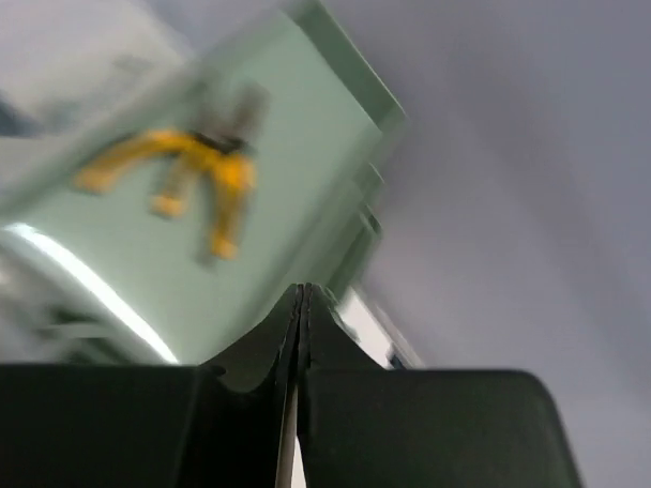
**quick q: pixel [140, 34] under 30 inches from the cam? True or false?**
True.

**How far is pixel [542, 81] from where the picture was taken? Roughly is fine. Don't use digits.**
Seventeen inches.

**Roughly how far is pixel [140, 34] from pixel [640, 107] in the actual scene? Roughly is fine. Don't use digits.**
Twenty-four inches.

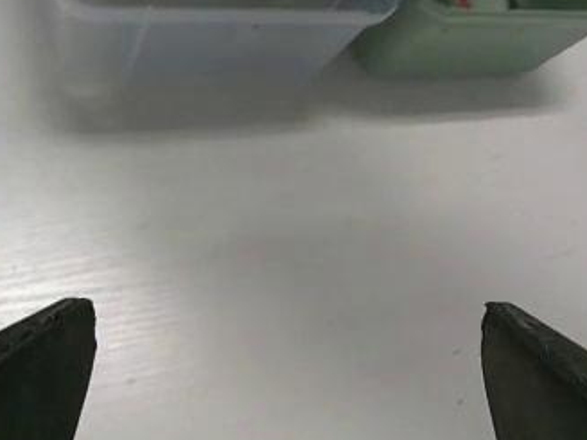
**quick q: pixel [219, 171] under 8 inches from the cam? True or false?**
False.

**How far is pixel [144, 306] from where the picture was taken? Roughly is fine. Don't use digits.**
Seventeen inches.

**Roughly how far is pixel [219, 171] from pixel [144, 306] in the actual scene? Roughly is fine. Don't use digits.**
Four inches.

